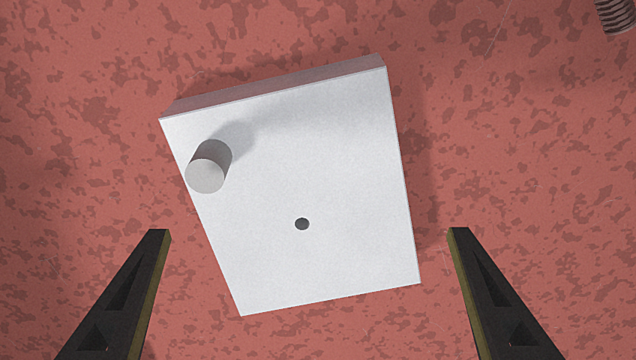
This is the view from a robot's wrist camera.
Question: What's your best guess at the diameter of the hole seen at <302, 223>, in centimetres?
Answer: 0.5

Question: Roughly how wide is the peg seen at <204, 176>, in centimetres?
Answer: 1.2

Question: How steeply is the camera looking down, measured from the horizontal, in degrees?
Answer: 62

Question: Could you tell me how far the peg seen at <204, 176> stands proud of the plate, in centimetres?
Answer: 1.5

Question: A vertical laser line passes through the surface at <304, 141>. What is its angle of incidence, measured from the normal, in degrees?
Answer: 0

